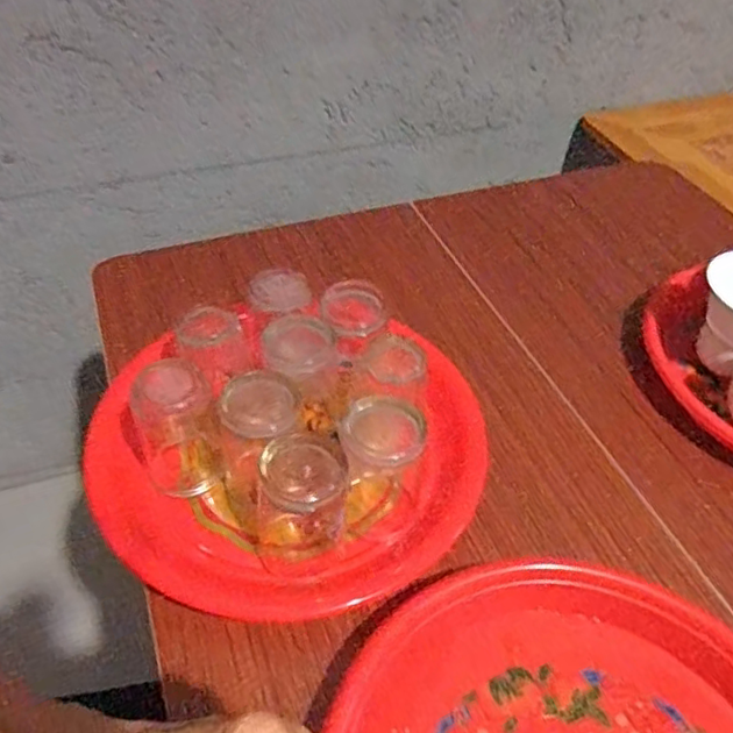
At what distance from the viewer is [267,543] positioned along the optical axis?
1.396 feet

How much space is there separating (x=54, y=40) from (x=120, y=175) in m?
0.163

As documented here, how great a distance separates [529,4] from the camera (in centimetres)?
82.3

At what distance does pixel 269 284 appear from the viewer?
18.64 inches

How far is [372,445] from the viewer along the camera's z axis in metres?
0.390

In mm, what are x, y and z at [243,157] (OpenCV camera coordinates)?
(-151, -256, 822)

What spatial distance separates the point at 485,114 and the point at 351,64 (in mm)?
214

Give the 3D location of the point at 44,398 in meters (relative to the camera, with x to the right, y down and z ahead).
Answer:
(-0.465, 0.046, 0.970)

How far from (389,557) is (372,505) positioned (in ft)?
0.127

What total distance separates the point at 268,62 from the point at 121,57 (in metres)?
0.158

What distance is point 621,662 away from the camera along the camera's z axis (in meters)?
0.385

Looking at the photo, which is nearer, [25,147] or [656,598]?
[656,598]

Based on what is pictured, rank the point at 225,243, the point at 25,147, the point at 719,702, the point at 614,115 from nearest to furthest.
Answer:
1. the point at 719,702
2. the point at 225,243
3. the point at 25,147
4. the point at 614,115

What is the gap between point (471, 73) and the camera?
864 millimetres

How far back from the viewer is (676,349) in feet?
1.866

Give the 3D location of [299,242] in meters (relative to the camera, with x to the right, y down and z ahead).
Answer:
(-0.065, -0.120, 0.650)

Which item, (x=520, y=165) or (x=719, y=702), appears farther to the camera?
(x=520, y=165)

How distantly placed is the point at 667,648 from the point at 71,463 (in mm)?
929

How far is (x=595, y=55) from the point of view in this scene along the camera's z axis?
2.987 feet

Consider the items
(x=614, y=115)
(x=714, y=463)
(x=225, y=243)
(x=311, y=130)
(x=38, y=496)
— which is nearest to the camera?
(x=714, y=463)

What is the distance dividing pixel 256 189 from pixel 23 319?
1.136 feet

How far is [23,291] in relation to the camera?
0.843m
